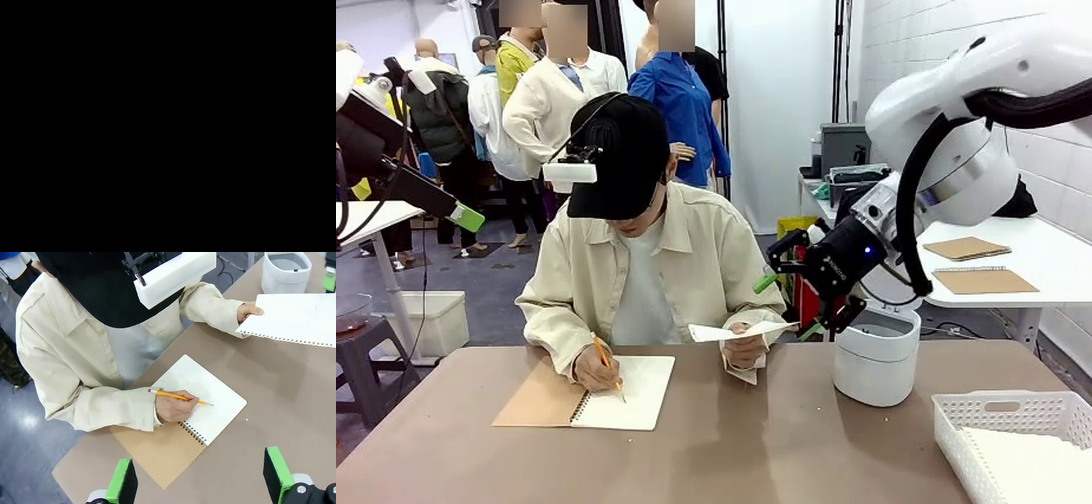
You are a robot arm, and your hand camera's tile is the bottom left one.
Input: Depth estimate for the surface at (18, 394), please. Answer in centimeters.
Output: Somewhere near 180.8 cm.
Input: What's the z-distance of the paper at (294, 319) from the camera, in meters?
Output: About 0.415 m.
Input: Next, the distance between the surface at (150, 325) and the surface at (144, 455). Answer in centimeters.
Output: It's about 33.7 cm.
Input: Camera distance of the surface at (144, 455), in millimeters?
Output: I'd say 538 mm.
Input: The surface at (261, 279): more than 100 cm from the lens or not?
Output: nope
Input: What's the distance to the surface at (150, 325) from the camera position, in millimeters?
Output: Depth: 638 mm.
